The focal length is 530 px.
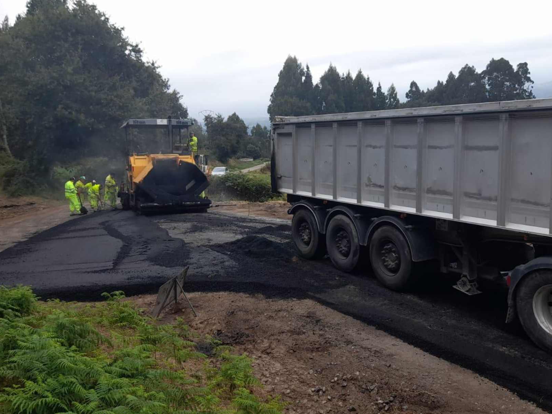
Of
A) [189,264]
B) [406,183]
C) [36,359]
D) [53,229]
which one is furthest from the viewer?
[53,229]

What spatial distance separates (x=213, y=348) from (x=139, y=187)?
10888 mm

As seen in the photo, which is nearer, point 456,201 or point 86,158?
point 456,201

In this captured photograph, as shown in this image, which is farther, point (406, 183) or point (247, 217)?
point (247, 217)

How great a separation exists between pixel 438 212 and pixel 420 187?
1.44 ft

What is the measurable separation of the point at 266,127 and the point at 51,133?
41618 millimetres

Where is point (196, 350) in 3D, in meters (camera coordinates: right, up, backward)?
(-0.90, -1.63, -6.05)

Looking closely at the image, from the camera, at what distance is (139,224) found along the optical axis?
48.2 ft

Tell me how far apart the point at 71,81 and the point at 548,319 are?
1069 inches

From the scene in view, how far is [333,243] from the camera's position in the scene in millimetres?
9249

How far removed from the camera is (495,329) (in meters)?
6.17

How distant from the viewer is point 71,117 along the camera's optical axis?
2766 centimetres

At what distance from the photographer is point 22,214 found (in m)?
22.1

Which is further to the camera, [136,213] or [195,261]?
[136,213]

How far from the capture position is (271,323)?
22.2 ft

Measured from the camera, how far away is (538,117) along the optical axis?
559 centimetres

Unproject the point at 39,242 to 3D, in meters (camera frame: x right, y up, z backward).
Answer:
(-5.71, -0.86, -12.88)

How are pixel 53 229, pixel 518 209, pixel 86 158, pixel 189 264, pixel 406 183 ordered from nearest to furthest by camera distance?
1. pixel 518 209
2. pixel 406 183
3. pixel 189 264
4. pixel 53 229
5. pixel 86 158

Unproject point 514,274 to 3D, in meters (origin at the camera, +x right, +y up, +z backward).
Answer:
(2.62, -0.75, -5.77)

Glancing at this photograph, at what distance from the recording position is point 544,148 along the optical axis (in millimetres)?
5567

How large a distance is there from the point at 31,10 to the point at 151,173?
40888 mm

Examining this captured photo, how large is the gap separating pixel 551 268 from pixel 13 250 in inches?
434

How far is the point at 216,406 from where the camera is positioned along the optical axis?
4311 millimetres
